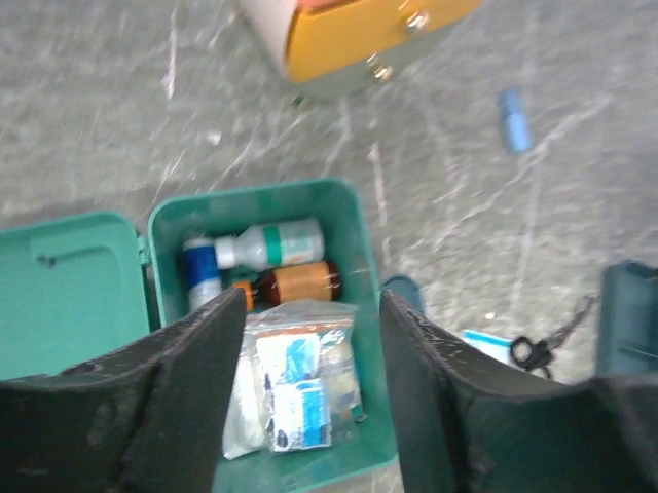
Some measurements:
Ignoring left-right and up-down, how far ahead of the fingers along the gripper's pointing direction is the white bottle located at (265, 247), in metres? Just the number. 0.159
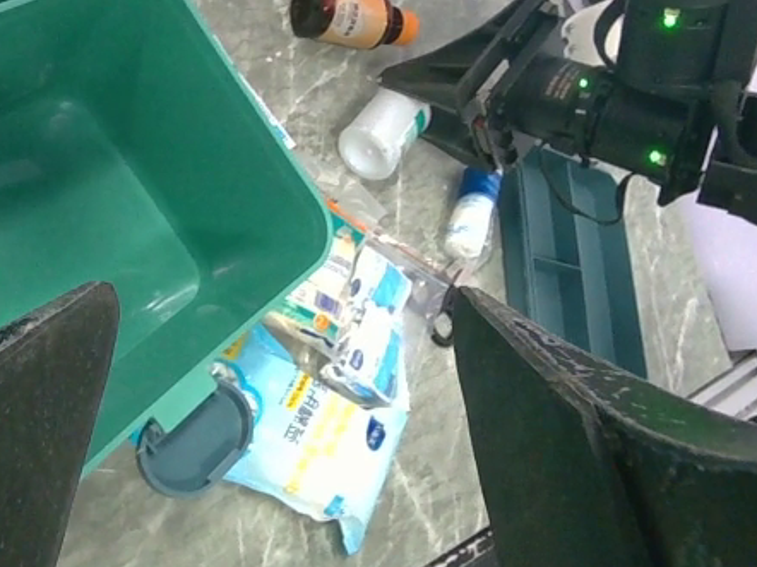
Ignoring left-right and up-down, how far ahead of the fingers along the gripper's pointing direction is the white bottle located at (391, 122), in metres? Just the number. 0.274
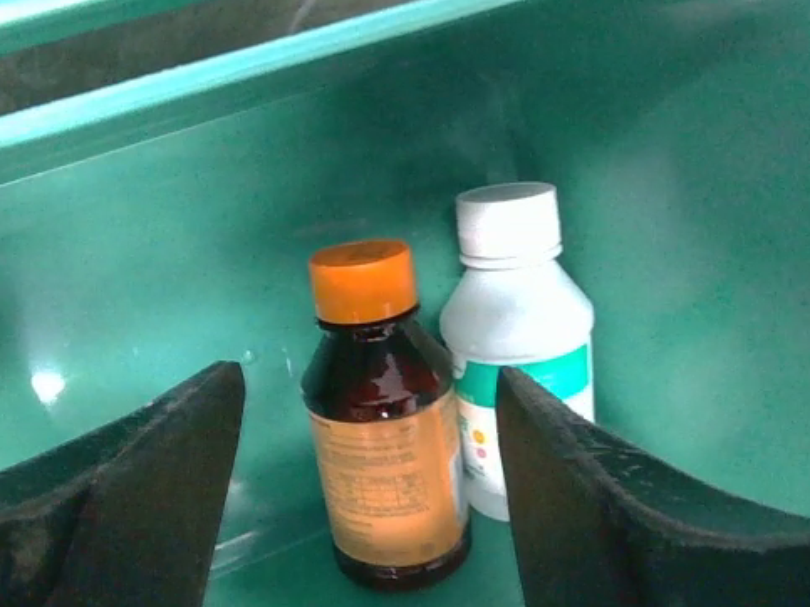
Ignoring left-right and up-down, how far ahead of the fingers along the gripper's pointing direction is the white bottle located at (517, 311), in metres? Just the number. 0.035
